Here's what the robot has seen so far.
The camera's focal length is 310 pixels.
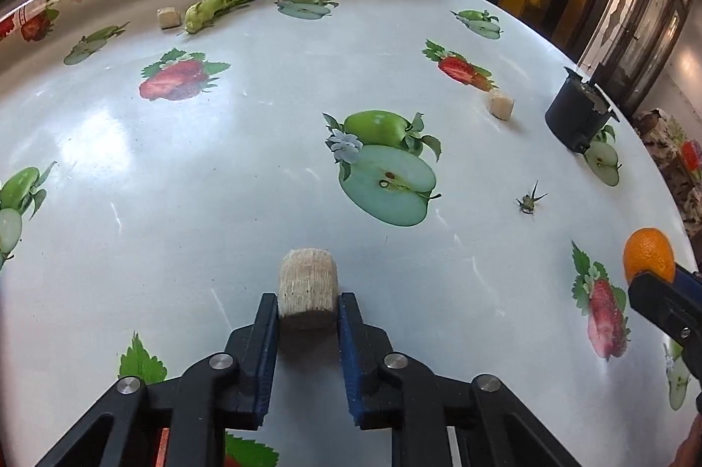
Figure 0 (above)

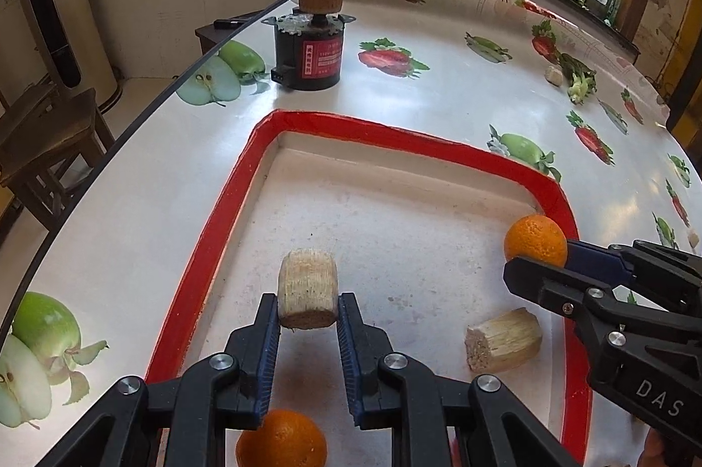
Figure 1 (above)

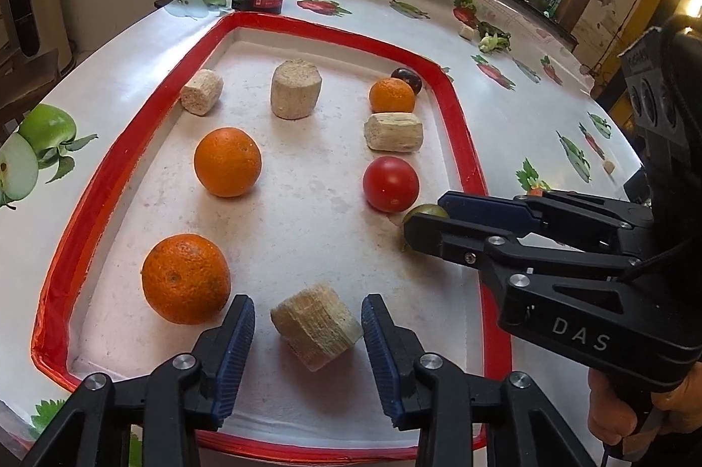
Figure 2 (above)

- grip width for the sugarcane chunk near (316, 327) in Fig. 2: 2.7 centimetres
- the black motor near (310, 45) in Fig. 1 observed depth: 20.9 centimetres
